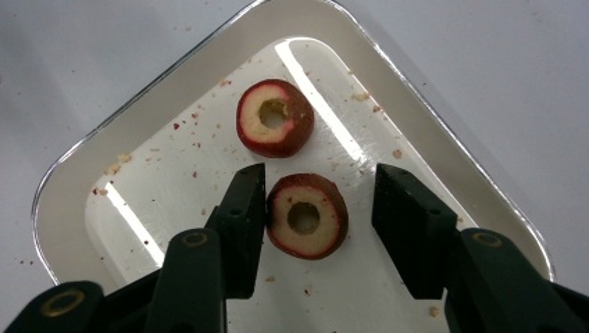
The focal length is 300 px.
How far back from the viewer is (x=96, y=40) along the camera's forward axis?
0.466 feet

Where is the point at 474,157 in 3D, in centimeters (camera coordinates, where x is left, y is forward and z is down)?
(-7.0, 11.7, -0.3)

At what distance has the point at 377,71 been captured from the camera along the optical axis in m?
0.112

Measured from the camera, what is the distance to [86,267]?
0.127 m

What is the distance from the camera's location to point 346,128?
0.121 m

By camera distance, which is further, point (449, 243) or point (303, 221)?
point (303, 221)

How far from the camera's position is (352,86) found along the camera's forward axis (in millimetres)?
122

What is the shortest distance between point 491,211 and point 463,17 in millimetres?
78

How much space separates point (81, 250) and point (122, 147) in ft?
0.156

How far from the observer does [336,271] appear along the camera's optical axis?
4.64 inches

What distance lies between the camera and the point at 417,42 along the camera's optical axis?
0.404 feet

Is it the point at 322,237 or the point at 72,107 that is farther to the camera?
the point at 72,107

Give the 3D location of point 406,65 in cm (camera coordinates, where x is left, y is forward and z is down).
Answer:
(-4.6, 12.3, -4.1)

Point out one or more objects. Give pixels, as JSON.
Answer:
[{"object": "white tray", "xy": [149, 83]}]

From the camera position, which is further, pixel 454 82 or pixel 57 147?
pixel 57 147

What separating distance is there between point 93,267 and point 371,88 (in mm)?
139

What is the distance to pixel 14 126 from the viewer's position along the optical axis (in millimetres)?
144

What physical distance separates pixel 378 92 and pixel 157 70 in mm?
98
